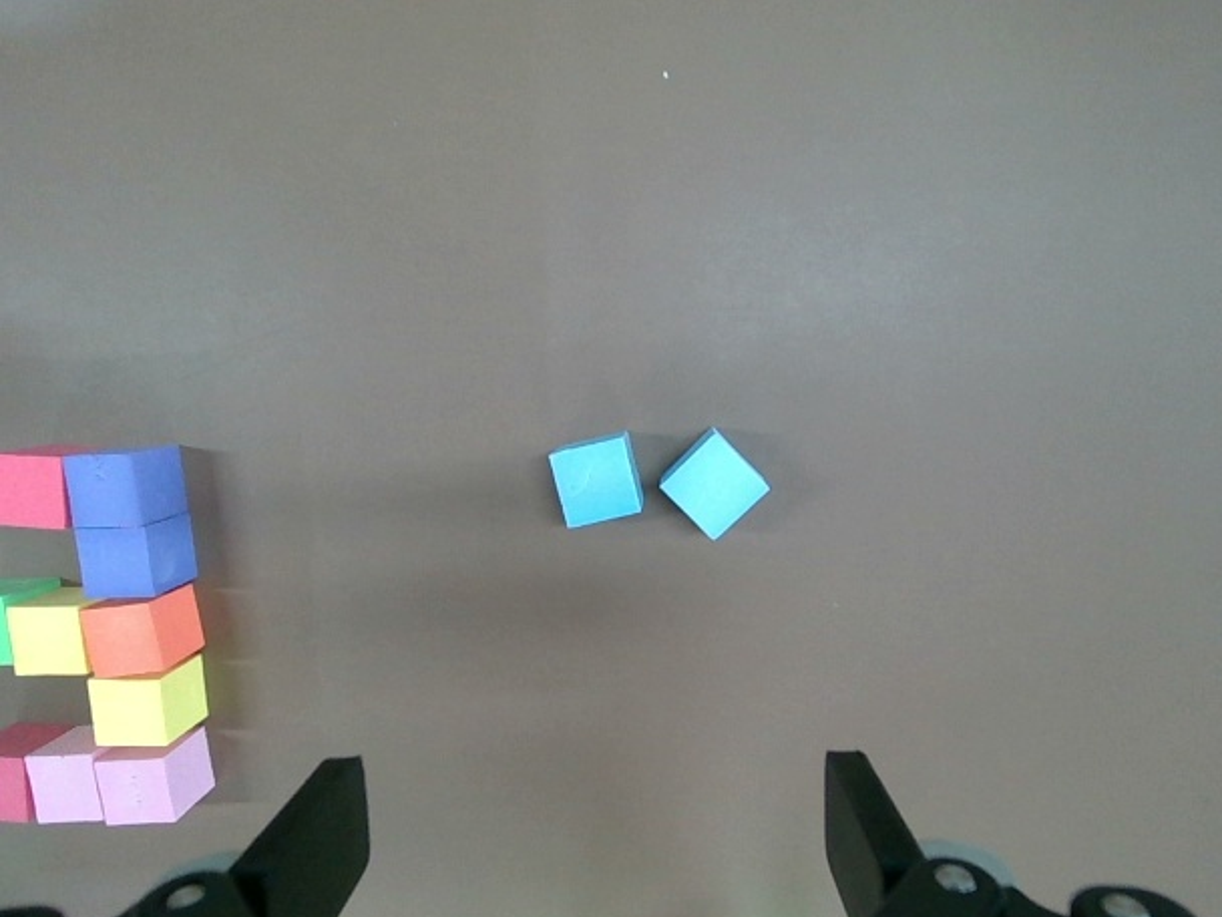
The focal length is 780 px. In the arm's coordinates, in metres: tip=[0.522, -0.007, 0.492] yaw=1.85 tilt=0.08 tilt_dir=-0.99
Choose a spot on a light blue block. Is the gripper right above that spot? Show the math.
Light blue block: pixel (712, 481)
Where the gripper would land: (674, 479)
Offset right in the image ≈ 0.029 m
Offset up in the image ≈ -0.002 m
Image right, in the arm's axes = (cos(yaw), sin(yaw)) = (cos(1.85), sin(1.85)) = (-0.276, 0.961)
Image up, in the arm's axes = (-sin(yaw), cos(yaw)) = (-0.961, -0.276)
Move = offset right × image right + offset up × image up = 0.029 × (-0.276, 0.961) + (-0.002) × (-0.961, -0.276) = (-0.006, 0.028) m
New position = tip + move = (0.522, -0.007) + (-0.006, 0.028) = (0.516, 0.021) m
Length of the move = √((-0.006)² + 0.028²) = 0.029 m
Lined up (within 0.02 m)? 0.029 ≥ 0.02, so no
